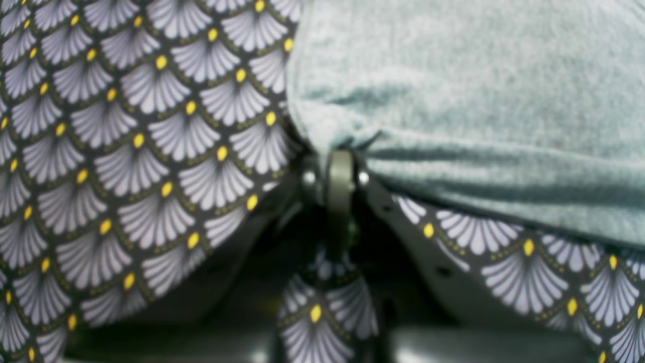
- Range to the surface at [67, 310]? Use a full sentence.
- The z-distance from the camera to the surface at [67, 310] is 111 mm.
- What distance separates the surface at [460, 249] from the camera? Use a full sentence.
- From the lens, the surface at [460, 249] is about 116 mm away.
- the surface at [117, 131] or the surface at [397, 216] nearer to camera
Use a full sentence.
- Depth-wise, of the surface at [117, 131] and the surface at [397, 216], the nearer is the surface at [397, 216].
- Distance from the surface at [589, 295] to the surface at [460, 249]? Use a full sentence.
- The real-world distance between the surface at [460, 249] and the surface at [589, 295] is approximately 55 mm.
